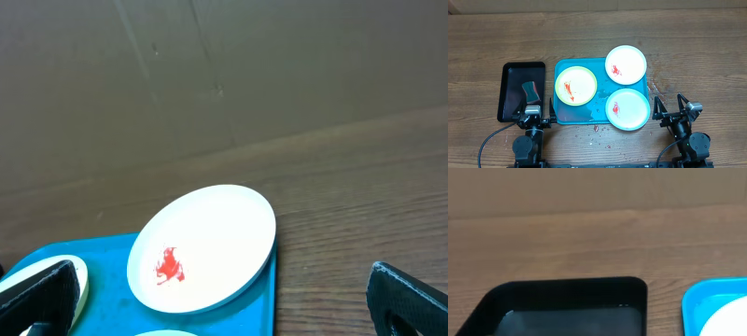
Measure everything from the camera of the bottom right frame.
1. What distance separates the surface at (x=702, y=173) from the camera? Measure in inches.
Roughly 21.5 in.
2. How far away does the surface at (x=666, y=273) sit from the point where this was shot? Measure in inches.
That's 15.8 in.
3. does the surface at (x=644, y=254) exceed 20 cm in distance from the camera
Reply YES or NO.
YES.
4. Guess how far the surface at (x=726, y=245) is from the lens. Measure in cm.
Roughly 43.4 cm.
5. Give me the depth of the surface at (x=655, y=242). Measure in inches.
Maybe 18.7 in.
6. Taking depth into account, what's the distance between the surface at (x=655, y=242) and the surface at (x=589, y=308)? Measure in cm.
It comes to 17.6 cm.
